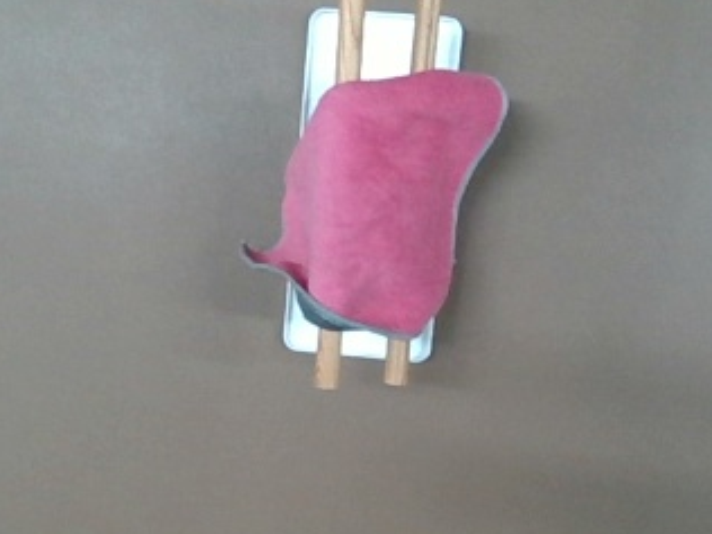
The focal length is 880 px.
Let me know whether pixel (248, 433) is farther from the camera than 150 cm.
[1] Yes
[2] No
[2] No
